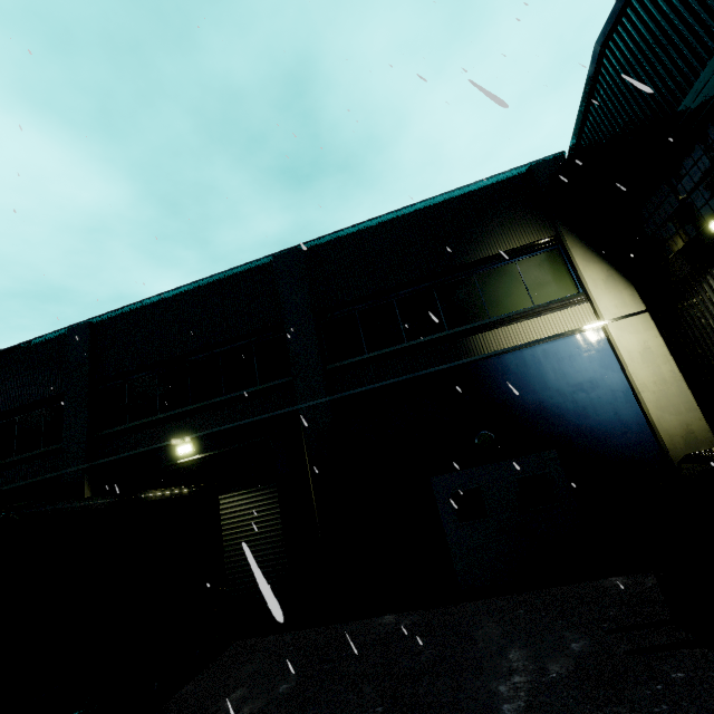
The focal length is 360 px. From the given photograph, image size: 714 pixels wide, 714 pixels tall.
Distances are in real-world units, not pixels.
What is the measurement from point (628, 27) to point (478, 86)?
9.06 metres

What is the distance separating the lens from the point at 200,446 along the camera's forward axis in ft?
34.3

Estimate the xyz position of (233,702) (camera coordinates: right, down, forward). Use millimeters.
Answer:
(-2035, 5701, 5895)

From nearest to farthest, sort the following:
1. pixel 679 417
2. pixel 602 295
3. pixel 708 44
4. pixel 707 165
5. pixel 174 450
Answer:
1. pixel 708 44
2. pixel 707 165
3. pixel 679 417
4. pixel 602 295
5. pixel 174 450

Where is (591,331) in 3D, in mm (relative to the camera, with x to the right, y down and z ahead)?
(5782, -618, 8789)

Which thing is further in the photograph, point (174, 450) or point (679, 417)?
point (174, 450)

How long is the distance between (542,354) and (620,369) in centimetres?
170

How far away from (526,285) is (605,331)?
7.18 feet

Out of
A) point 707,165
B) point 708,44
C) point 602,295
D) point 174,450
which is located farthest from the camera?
point 174,450

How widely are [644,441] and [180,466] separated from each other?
40.1 feet

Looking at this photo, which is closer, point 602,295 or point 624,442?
point 624,442

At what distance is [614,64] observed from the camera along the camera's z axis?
7625mm

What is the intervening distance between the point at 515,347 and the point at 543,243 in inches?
124

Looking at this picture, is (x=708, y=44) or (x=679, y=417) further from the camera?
(x=679, y=417)

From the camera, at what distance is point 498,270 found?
9.88 m

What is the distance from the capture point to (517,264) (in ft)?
32.1

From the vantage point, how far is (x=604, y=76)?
8008mm

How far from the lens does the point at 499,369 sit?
9062 mm

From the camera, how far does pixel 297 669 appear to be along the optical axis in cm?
647

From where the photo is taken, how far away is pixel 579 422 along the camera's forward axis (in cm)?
834

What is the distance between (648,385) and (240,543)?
10832mm

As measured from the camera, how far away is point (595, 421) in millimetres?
8266

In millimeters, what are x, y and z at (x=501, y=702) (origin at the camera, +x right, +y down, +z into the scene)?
(1804, 4311, 4457)
